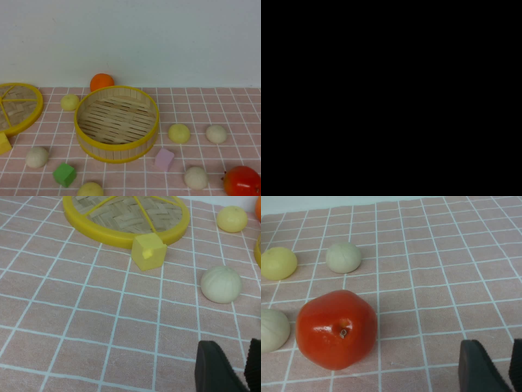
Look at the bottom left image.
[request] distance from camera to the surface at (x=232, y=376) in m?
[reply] approximately 0.088 metres
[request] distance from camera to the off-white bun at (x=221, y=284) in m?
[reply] approximately 0.316 metres
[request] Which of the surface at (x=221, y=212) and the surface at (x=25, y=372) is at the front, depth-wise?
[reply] the surface at (x=25, y=372)
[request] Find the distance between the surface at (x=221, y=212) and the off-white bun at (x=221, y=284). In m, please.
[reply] approximately 0.211 metres
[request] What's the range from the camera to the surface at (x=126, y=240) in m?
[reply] approximately 0.371 metres
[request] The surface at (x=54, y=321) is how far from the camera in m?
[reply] approximately 0.272 metres
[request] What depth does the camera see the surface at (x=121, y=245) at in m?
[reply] approximately 0.380 metres
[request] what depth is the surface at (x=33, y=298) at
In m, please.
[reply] approximately 0.291 metres
